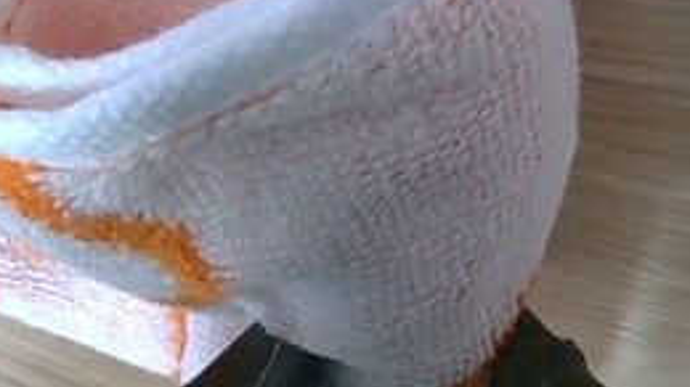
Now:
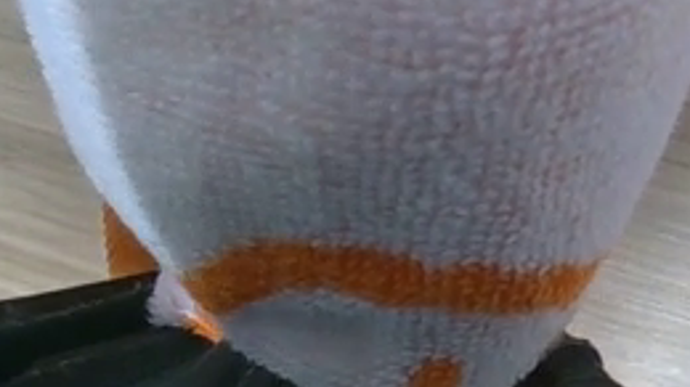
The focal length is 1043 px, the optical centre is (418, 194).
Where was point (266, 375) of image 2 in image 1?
on the gripper
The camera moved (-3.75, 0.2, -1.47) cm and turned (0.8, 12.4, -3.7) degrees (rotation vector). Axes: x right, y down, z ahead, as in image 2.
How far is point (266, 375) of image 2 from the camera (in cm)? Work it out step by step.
Same point in image 1: it moves with the camera, so can't triangulate
Depth ≈ 11.2 cm
